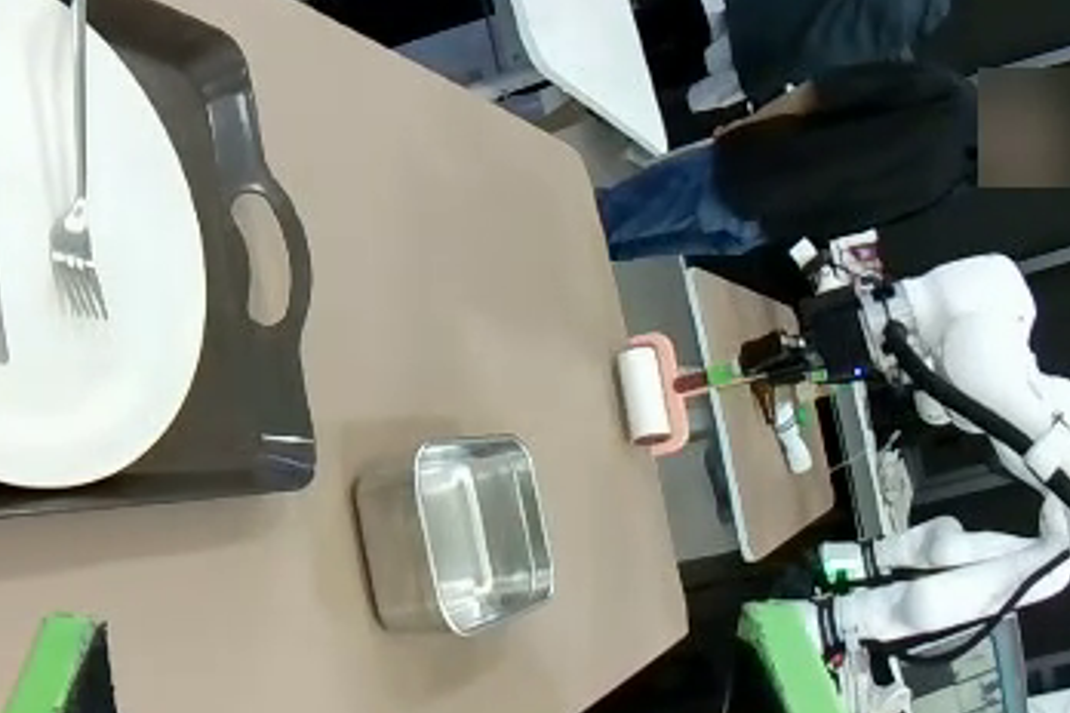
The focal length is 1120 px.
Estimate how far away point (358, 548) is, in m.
0.704
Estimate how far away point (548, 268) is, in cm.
112.7
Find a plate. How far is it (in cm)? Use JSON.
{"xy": [87, 394], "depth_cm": 50.9}
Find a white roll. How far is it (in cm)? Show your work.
Pixel: (641, 379)
Opposite edges: (634, 347), (652, 441)
Size in the image = √((652 - 634)² + (441 - 347)²) = 96 px
Physical size ≈ 10.5 cm
Distance from the camera = focal length · physical size / size in the image = 1120 · 10.5 / 96 = 122.5 cm
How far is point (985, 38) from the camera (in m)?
3.852
